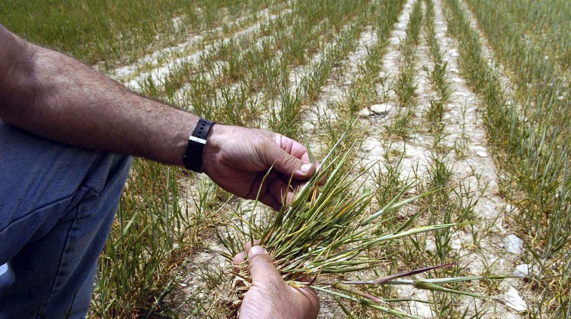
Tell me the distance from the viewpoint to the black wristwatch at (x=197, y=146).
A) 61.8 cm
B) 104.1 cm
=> A
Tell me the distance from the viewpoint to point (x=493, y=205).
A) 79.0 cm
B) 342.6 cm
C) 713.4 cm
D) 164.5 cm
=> A
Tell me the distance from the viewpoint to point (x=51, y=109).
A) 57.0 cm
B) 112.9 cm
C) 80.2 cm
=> A
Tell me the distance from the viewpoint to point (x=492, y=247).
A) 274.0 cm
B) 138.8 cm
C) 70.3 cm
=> C
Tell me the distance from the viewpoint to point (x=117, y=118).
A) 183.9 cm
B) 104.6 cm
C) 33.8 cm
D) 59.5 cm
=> D
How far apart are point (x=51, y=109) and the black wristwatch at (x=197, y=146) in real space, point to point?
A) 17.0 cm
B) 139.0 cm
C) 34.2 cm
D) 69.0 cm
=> A
